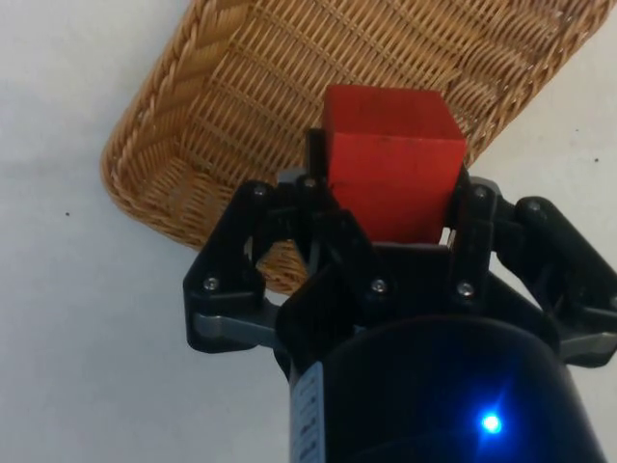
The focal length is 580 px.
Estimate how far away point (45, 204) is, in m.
0.428
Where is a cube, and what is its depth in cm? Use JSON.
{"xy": [390, 159], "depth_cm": 19.0}
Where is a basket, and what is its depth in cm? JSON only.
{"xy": [222, 117], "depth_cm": 38.8}
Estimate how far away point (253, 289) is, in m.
0.153
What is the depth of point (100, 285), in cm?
46.3
